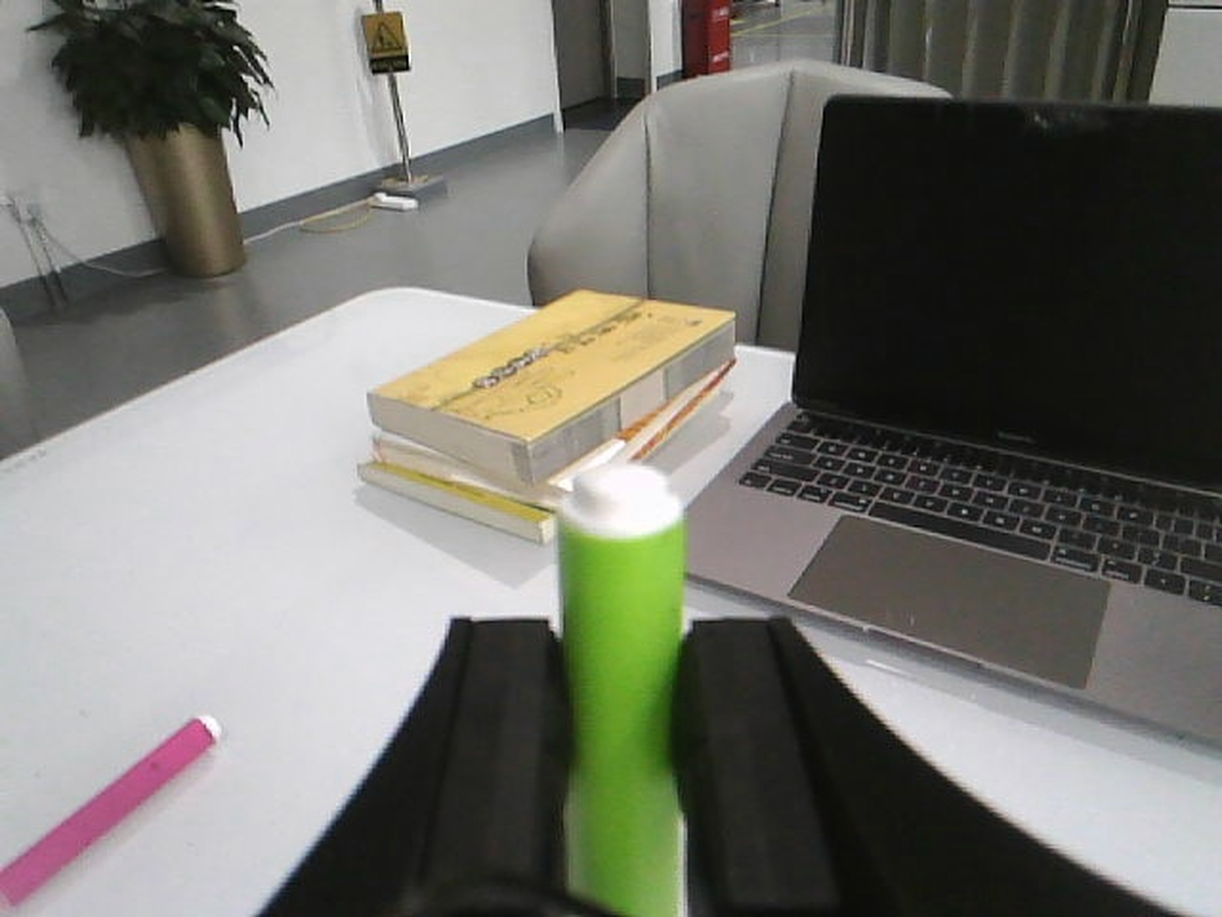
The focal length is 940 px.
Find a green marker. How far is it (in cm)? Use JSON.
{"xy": [621, 516], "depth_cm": 10.2}
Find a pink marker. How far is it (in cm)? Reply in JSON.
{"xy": [62, 845], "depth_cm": 36.4}
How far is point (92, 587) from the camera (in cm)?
53.5
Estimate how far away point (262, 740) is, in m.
0.424
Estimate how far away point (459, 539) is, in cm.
55.4
